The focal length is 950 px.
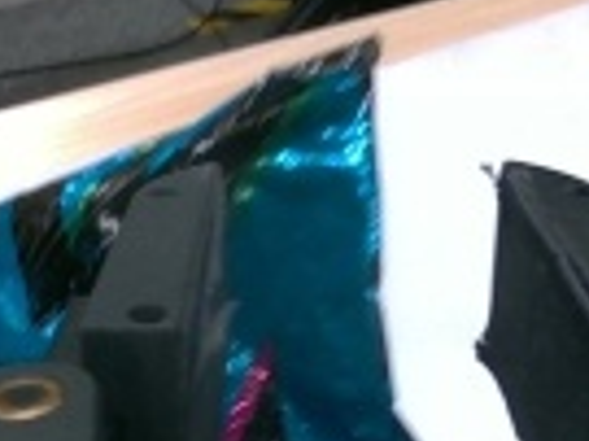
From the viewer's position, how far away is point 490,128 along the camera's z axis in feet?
1.32

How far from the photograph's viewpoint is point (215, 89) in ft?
1.30

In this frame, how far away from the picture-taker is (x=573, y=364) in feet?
0.27

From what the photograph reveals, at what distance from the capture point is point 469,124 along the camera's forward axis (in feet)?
1.32

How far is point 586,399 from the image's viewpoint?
81 mm

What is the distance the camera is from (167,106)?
380mm

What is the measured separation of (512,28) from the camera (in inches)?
18.59

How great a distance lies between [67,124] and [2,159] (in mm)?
35

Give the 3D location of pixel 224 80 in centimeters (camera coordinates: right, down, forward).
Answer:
(-3.0, -6.0, 40.5)

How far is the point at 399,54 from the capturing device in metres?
0.46

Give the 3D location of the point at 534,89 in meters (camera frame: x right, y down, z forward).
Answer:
(0.110, -0.060, 0.434)

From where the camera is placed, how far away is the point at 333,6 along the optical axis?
1.56m

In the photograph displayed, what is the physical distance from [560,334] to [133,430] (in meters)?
0.04

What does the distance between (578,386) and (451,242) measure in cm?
26.3

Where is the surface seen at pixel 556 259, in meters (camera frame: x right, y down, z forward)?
(0.024, 0.004, 0.087)
